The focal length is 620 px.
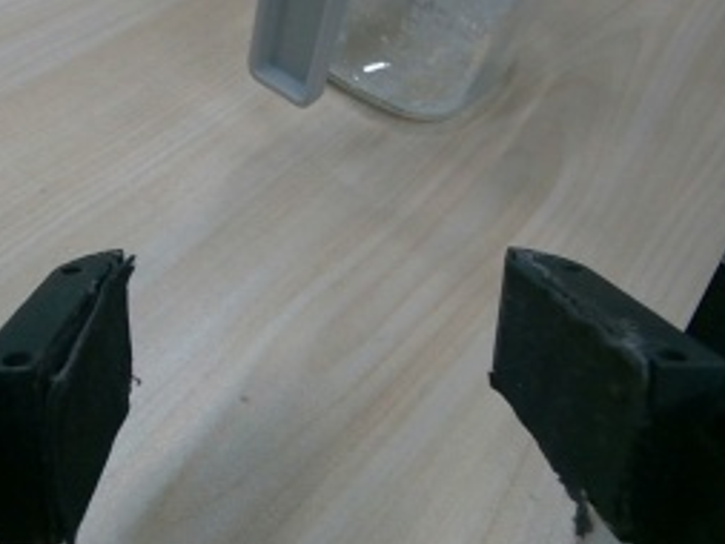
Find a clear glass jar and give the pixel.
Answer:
(439, 24)

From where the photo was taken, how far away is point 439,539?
0.135m

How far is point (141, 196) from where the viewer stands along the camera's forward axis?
6.47 inches

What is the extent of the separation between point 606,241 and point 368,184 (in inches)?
2.81

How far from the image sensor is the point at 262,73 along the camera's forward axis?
16.2 cm

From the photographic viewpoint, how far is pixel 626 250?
19.4cm

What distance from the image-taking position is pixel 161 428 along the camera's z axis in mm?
132

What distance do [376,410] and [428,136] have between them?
9.5 centimetres

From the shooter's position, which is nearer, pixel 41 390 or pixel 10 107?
pixel 41 390

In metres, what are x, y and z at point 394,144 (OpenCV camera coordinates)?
(0.009, -0.040, 0.197)

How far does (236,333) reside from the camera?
14.9cm

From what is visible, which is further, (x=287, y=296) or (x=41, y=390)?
(x=287, y=296)

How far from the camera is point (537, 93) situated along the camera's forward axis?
0.227 m

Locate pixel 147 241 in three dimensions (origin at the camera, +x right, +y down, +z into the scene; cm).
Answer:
(-5.6, -0.8, 15.7)

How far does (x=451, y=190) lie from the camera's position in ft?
0.627

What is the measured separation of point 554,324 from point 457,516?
0.221ft

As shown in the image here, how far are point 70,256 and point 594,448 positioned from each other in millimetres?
125

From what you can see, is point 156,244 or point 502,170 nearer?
point 156,244
